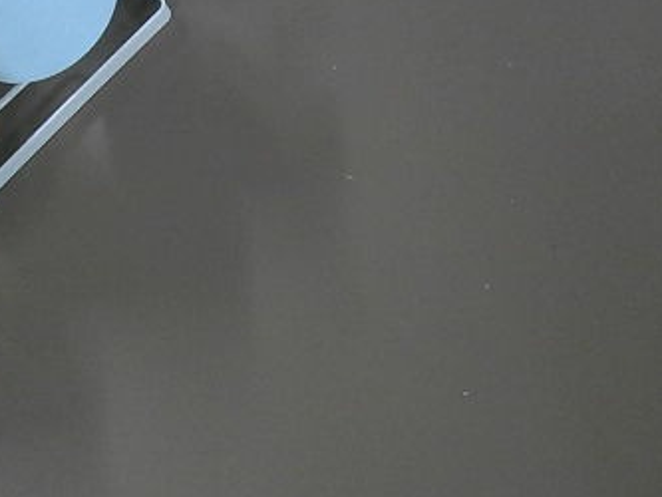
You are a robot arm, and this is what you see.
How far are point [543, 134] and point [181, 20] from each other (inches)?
6.9 inches
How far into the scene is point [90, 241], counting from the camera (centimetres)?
42.9 centimetres
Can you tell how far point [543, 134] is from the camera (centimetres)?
42.8 centimetres
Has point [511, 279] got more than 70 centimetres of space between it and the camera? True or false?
false
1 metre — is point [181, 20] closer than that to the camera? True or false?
true
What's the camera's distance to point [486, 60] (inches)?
17.0 inches
